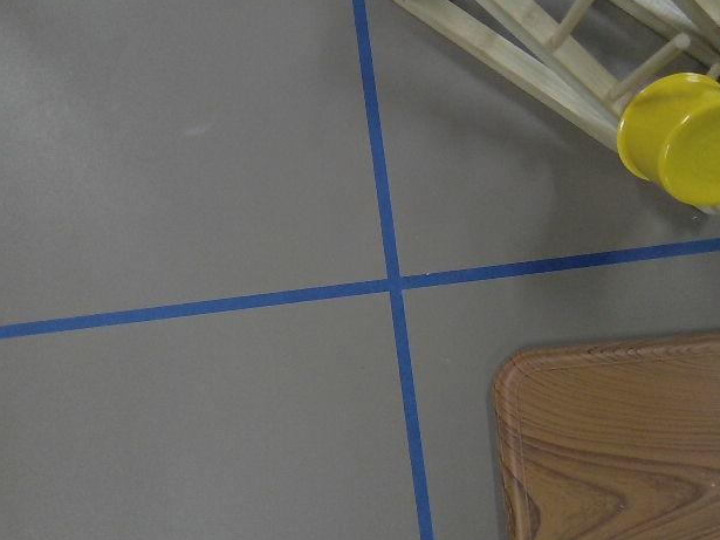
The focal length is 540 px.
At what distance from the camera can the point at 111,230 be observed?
430mm

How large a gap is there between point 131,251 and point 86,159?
0.08 metres

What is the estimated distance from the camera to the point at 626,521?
1.307 ft

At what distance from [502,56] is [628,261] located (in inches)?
7.33

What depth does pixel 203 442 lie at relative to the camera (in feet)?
1.38

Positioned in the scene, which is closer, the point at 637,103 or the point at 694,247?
the point at 637,103

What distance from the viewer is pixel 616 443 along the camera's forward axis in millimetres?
402

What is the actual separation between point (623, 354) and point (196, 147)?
365mm

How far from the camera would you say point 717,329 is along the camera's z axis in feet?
1.38

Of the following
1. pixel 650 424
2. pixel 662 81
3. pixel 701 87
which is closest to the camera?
pixel 701 87

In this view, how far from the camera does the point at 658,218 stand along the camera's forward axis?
1.401 feet

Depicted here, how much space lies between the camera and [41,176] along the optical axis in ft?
1.42

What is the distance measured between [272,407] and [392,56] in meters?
0.29

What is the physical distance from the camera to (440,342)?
1.388ft

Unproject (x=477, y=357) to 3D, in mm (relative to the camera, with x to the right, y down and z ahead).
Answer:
(91, 68, 422)

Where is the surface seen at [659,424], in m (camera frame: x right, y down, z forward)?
(0.222, 0.114, 0.403)

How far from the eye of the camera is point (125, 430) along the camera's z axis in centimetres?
42.2

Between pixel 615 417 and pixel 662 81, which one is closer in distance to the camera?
pixel 662 81

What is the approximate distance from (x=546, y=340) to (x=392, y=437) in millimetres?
141

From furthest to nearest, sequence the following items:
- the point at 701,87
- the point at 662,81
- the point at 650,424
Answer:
the point at 650,424 → the point at 662,81 → the point at 701,87

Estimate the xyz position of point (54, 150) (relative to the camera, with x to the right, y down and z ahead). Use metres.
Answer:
(-0.245, -0.096, 0.433)

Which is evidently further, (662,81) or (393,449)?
(393,449)

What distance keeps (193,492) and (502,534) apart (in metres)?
0.24
